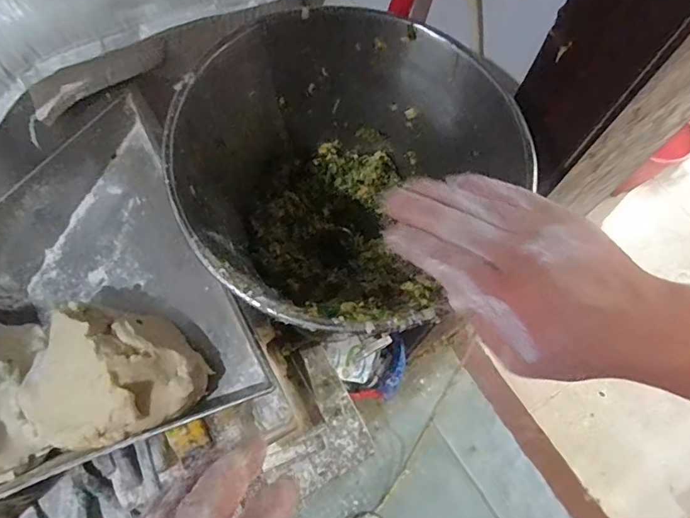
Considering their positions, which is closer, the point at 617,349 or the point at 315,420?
the point at 617,349

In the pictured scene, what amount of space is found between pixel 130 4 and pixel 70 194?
241mm

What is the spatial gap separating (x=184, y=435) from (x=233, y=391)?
0.076 metres

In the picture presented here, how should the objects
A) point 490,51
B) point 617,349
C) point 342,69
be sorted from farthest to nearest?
point 490,51 > point 342,69 > point 617,349

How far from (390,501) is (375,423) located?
7.14 inches

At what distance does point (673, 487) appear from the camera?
140.6 cm

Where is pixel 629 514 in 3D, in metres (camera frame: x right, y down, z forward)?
(0.802, 0.720, 1.387)

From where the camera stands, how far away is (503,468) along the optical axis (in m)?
1.237

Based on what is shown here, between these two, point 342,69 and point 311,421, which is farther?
point 311,421

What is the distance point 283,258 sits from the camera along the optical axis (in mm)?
400

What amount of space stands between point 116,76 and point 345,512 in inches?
41.15

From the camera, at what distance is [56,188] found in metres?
0.436

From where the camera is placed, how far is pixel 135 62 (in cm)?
61.9

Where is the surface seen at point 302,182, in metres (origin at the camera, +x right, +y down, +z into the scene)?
(-0.039, -0.070, 0.438)

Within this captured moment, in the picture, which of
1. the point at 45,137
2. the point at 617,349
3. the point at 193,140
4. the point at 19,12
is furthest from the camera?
the point at 45,137

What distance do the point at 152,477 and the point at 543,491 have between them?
1106 mm

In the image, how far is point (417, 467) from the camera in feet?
4.015

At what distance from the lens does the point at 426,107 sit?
38.3 cm

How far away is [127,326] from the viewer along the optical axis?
1.164ft

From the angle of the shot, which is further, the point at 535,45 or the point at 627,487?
the point at 627,487

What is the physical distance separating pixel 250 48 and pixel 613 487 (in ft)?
5.202

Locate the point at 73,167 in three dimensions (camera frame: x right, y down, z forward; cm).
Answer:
(-24.5, -8.2, 43.5)

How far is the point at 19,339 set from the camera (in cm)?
45.5
